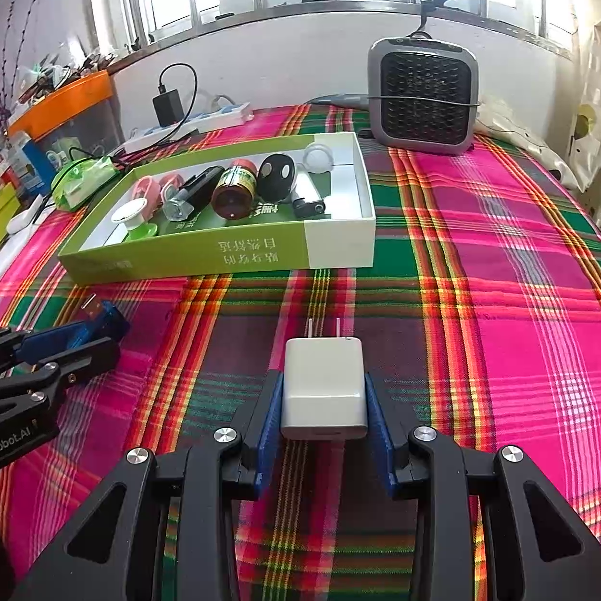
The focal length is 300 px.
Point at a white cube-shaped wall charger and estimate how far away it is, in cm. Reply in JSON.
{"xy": [324, 381], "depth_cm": 11.0}
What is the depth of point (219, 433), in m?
0.078
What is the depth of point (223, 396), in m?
0.129
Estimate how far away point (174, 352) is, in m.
0.146
